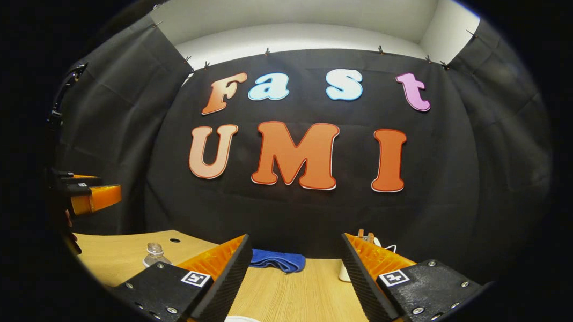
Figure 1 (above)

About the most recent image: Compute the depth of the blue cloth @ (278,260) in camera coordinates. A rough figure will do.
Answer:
About 22 in.
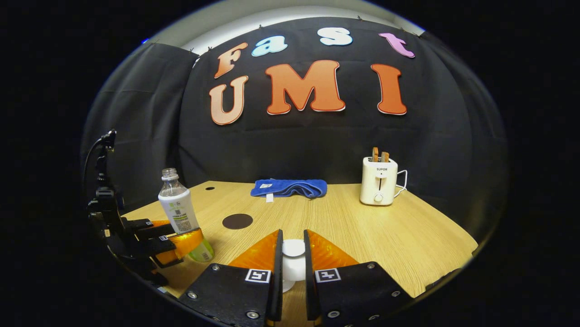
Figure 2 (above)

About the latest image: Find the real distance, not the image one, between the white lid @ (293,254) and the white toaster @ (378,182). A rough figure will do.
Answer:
About 16 in.
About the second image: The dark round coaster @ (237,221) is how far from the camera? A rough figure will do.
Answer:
About 16 in.
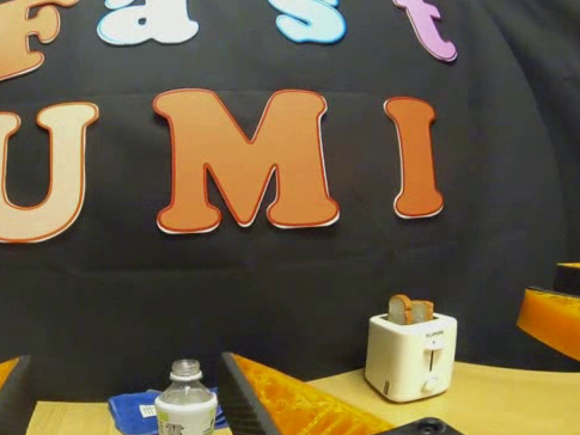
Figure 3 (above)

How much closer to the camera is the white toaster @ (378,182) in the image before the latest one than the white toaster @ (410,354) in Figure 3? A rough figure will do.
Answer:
8 in.
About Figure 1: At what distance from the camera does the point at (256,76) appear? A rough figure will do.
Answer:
About 35 in.
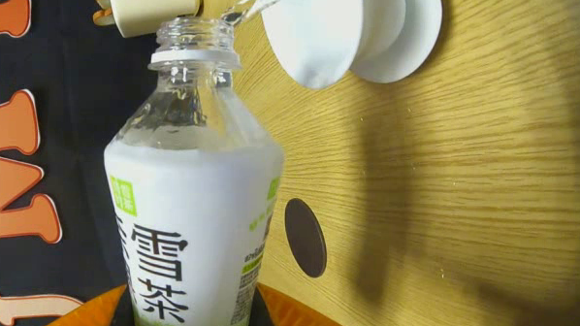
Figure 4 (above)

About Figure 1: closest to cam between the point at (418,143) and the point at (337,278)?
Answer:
The point at (337,278).
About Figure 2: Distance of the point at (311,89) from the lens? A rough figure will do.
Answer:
About 22 in.
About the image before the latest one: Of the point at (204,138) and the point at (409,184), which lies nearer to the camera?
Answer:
The point at (204,138).
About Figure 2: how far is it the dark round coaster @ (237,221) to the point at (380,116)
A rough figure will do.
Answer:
About 28 in.
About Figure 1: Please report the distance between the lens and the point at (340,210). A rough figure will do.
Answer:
About 25 in.
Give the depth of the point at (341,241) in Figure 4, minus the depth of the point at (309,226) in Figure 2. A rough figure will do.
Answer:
-4 in.
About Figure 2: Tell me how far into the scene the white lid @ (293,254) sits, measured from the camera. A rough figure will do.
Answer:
About 4 in.
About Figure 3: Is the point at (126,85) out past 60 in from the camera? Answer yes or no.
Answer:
No.
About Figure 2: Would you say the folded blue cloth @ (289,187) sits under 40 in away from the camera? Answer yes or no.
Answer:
Yes.
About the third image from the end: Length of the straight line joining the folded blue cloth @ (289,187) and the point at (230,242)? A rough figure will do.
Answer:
About 15 in.
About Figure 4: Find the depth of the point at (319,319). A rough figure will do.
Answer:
About 4 in.
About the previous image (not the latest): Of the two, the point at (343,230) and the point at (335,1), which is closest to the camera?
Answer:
The point at (343,230).
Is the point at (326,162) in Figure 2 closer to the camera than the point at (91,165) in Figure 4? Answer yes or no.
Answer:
No.
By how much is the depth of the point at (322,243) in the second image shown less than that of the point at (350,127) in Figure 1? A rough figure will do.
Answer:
22 in.
